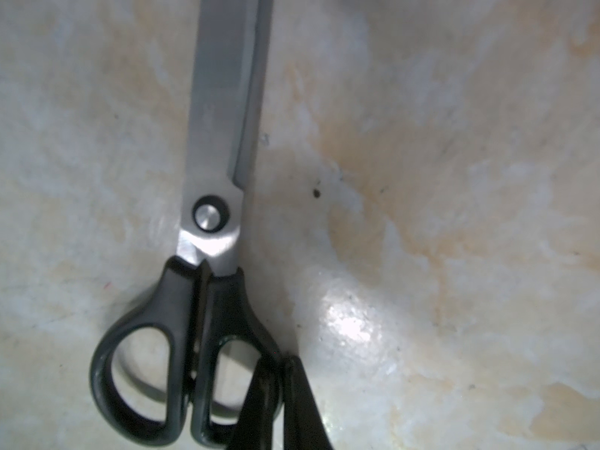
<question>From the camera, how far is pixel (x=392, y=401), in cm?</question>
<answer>9 cm.</answer>
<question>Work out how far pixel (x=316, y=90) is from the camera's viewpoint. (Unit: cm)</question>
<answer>6 cm.</answer>
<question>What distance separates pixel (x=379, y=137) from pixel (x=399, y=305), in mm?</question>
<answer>48 mm.</answer>
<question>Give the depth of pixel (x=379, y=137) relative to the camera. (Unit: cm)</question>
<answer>6 cm.</answer>
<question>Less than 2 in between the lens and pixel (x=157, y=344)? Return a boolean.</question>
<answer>False</answer>
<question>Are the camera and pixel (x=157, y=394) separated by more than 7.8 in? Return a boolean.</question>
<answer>False</answer>
